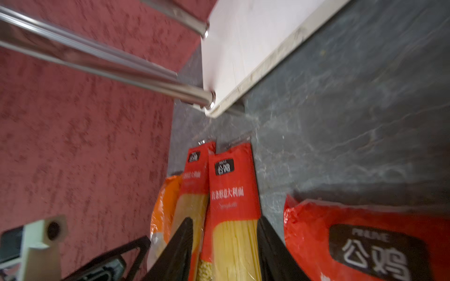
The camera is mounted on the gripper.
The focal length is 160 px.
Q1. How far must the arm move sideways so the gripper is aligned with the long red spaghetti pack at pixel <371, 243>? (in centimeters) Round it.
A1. I'd say 10 cm right.

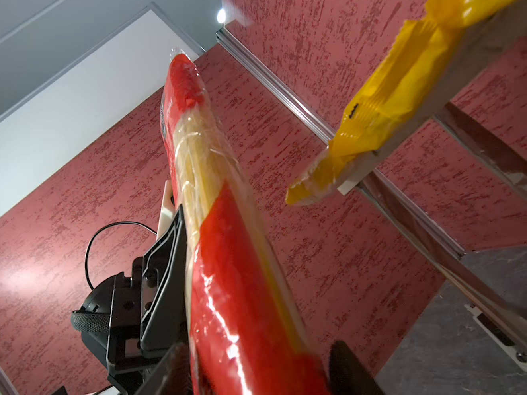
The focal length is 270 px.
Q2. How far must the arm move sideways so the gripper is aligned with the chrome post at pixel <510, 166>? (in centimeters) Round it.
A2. I'd say 30 cm right.

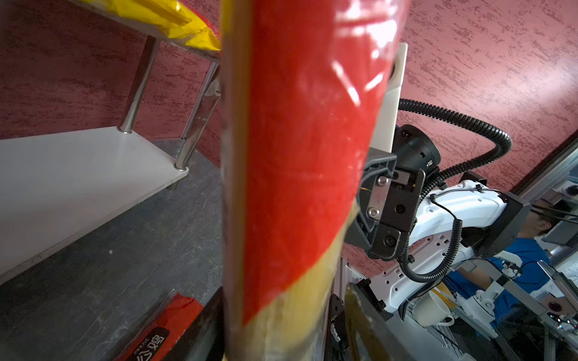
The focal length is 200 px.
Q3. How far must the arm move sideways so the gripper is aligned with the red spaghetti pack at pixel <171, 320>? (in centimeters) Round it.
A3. I'd say 16 cm left.

